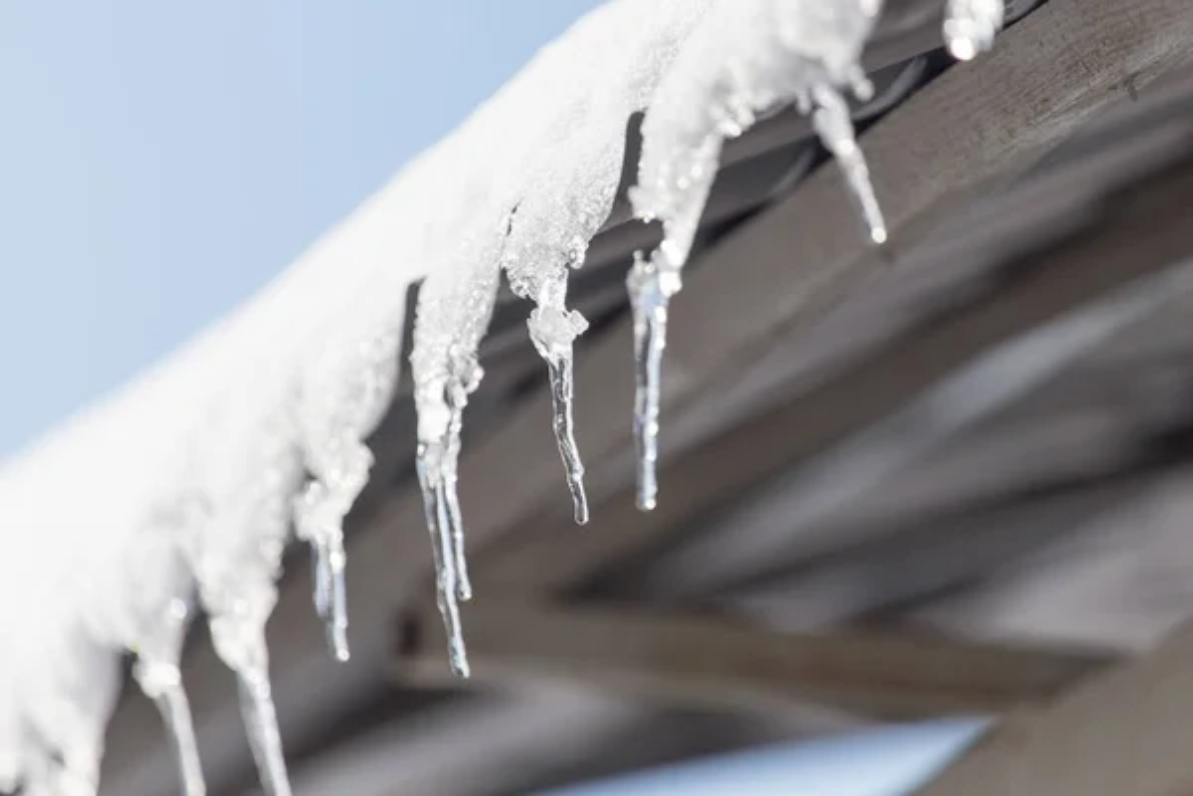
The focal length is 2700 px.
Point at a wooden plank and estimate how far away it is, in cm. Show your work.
Location: (734, 661)
Opposite edges: (400, 637), (1098, 667)
Apparent size = √((1098 − 400)² + (667 − 637)²) = 699 px
True size ≈ 72.3 cm
Distance = focal length × true size ÷ apparent size = 2700 × 72.3 ÷ 699 = 279.3 cm
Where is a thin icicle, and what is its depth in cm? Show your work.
Location: (446, 404)
Opposite edges: (454, 671), (490, 209)
Apparent size = √((490 − 454)² + (671 − 209)²) = 463 px
True size ≈ 24.7 cm
Distance = focal length × true size ÷ apparent size = 2700 × 24.7 ÷ 463 = 144.0 cm
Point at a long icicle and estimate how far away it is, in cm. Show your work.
Location: (649, 361)
Opposite edges: (645, 510), (657, 253)
Apparent size = √((657 − 645)² + (510 − 253)²) = 257 px
True size ≈ 13.2 cm
Distance = focal length × true size ÷ apparent size = 2700 × 13.2 ÷ 257 = 138.7 cm
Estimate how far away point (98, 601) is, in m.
1.736
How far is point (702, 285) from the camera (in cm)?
182.6
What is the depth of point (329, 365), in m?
1.534
